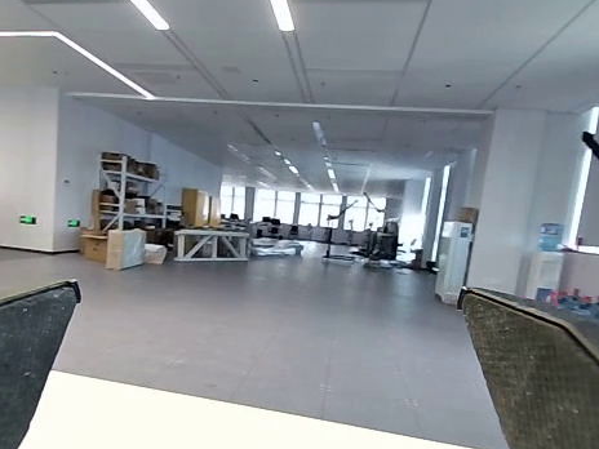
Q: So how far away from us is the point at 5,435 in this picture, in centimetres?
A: ~6.9 cm
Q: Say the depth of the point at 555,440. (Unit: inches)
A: ~2.6 in
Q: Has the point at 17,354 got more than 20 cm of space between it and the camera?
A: nope
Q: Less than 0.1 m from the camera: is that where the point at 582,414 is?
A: yep
